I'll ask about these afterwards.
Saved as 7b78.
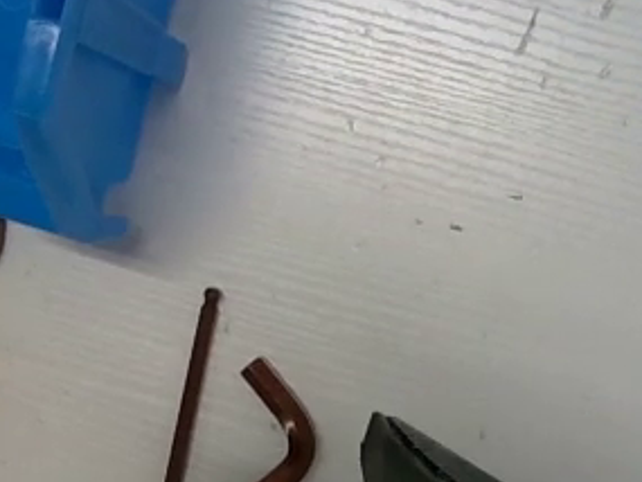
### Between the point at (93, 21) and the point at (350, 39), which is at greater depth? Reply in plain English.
The point at (350, 39) is further away.

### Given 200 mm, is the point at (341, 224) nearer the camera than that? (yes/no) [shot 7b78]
no

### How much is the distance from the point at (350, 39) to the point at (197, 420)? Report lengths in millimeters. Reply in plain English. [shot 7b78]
It's about 151 mm.

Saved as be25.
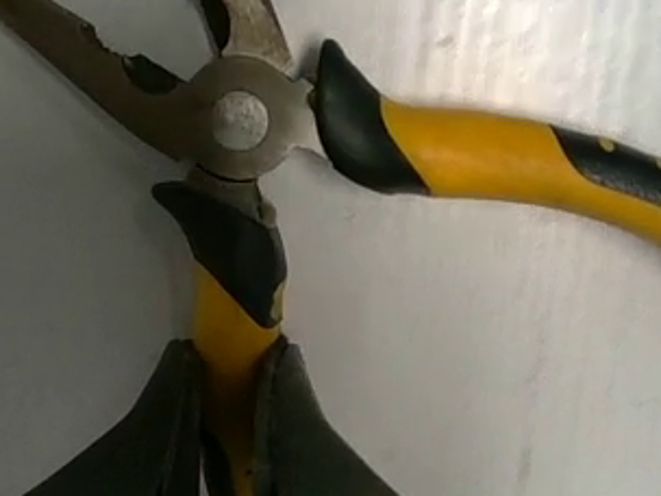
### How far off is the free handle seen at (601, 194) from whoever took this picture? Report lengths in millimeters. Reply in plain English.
About 129 mm from the camera.

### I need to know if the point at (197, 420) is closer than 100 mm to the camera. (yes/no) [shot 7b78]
no

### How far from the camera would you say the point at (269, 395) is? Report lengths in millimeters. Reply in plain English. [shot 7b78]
Looks like 323 mm.

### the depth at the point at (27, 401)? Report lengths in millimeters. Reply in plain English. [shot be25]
The depth is 150 mm.

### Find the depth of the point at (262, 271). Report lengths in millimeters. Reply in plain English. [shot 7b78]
It's roughly 331 mm from the lens.

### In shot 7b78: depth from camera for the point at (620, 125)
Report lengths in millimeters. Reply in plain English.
Roughly 315 mm.

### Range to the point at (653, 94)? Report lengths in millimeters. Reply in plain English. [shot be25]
Somewhere near 139 mm.

